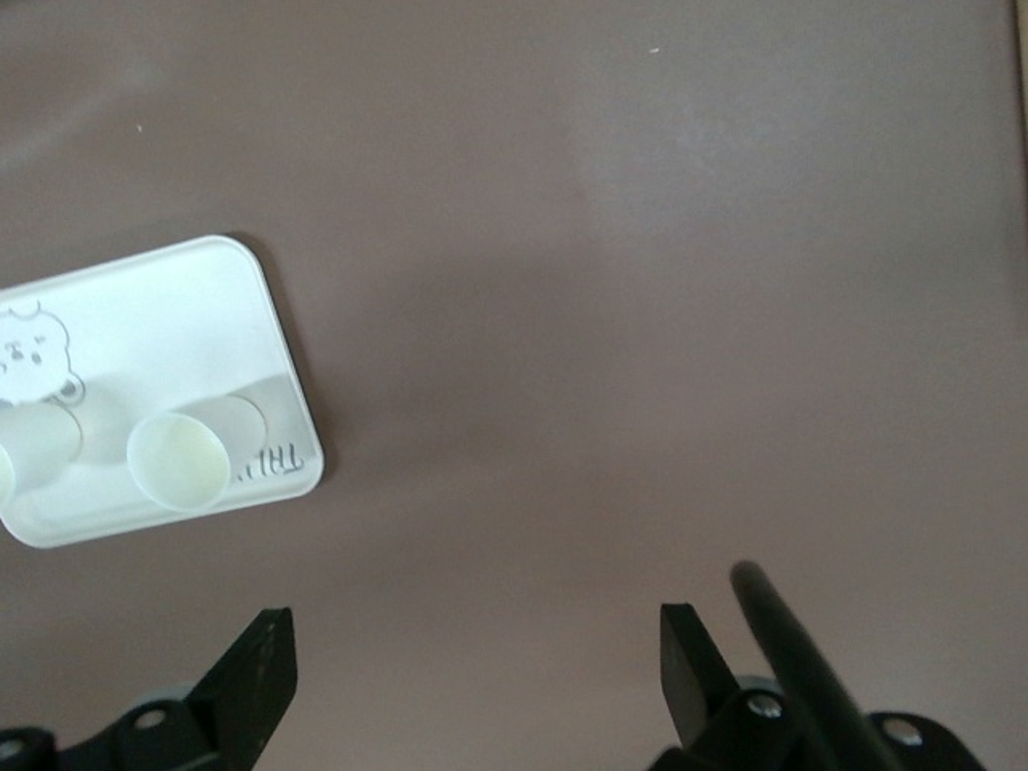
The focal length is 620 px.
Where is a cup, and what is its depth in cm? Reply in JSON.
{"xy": [187, 450], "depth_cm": 47.1}
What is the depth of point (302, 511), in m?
0.540
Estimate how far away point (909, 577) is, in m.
0.517
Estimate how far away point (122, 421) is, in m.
0.526
